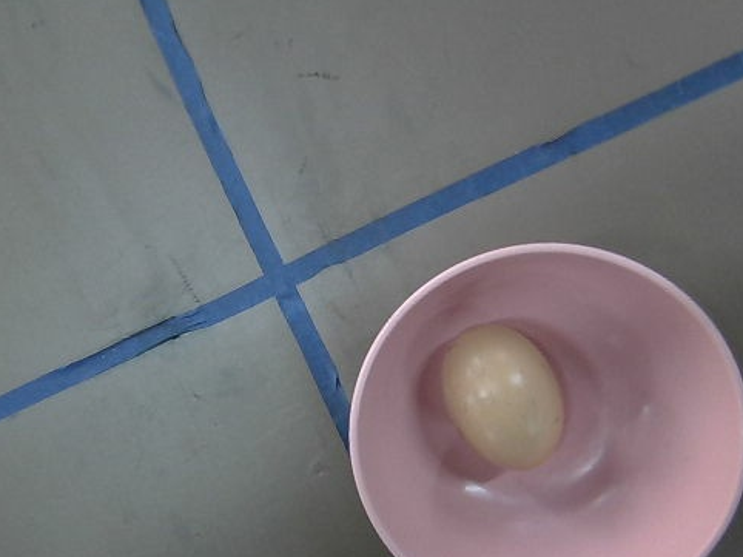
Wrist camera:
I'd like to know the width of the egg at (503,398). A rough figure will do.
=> 4 cm
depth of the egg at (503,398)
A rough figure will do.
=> 27 cm
